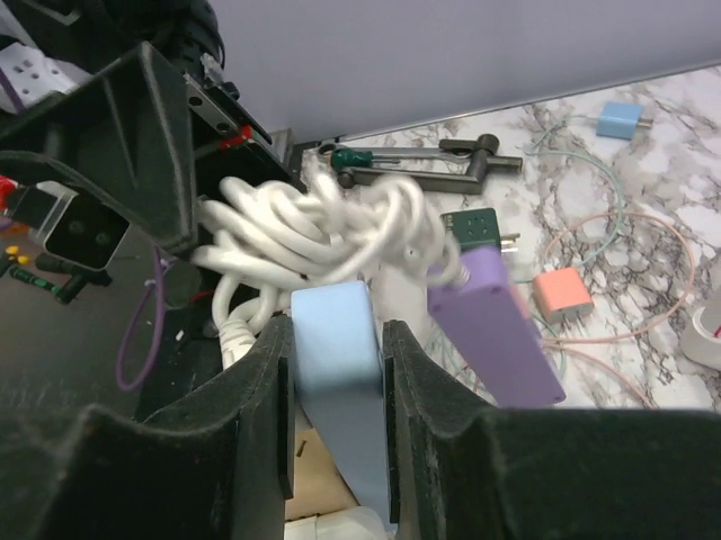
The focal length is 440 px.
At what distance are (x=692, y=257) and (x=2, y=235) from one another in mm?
957

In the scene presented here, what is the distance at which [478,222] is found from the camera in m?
0.442

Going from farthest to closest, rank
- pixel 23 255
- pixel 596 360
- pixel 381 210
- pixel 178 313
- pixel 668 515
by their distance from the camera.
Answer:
pixel 23 255 > pixel 178 313 > pixel 596 360 > pixel 381 210 > pixel 668 515

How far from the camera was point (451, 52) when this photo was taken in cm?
63.8

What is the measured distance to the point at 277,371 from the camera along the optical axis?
0.324 feet

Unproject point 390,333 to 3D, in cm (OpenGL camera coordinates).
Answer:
(0.8, -1.7, -12.5)

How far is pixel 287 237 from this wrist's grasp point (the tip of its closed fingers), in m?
0.049

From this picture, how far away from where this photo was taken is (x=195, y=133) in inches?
8.87

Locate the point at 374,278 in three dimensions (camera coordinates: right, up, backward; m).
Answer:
(0.013, -0.007, -0.503)

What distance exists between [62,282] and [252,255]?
22.45 inches

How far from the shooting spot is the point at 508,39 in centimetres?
62.3

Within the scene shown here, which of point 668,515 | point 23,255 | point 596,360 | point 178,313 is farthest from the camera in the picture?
point 23,255

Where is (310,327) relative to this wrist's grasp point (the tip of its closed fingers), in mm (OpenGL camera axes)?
(-11, 2, 11)

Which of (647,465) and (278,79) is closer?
(647,465)

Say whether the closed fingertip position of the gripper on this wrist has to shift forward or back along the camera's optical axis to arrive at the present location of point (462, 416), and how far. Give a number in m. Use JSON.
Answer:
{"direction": "back", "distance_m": 0.079}

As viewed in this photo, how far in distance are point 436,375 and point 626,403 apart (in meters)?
0.344

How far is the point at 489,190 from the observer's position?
545mm

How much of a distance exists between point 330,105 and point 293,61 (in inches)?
3.41

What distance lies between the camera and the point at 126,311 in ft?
1.837

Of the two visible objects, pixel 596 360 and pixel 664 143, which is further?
pixel 664 143

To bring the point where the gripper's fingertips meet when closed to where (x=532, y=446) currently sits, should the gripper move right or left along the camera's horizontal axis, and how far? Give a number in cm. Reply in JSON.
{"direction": "right", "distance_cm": 1.8}

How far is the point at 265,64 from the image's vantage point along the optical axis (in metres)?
0.655

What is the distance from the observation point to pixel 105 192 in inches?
6.73

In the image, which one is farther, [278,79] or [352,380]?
[278,79]

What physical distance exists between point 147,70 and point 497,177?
0.466 meters

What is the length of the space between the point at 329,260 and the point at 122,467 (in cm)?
14.9

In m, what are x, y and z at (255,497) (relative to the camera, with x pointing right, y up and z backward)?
(-0.017, -0.036, -0.070)
